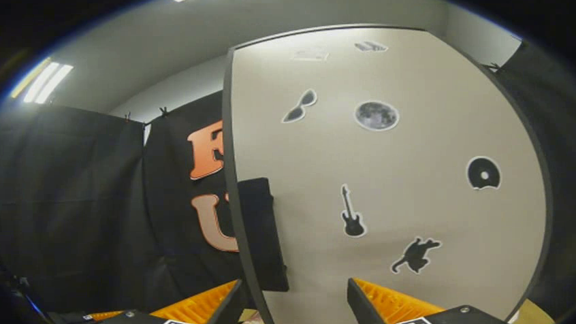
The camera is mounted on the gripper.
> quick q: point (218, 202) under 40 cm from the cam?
no
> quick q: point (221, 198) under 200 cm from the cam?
yes
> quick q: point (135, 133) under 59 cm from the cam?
no
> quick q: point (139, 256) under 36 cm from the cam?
no
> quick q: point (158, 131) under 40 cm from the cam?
no
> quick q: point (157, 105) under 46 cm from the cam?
no
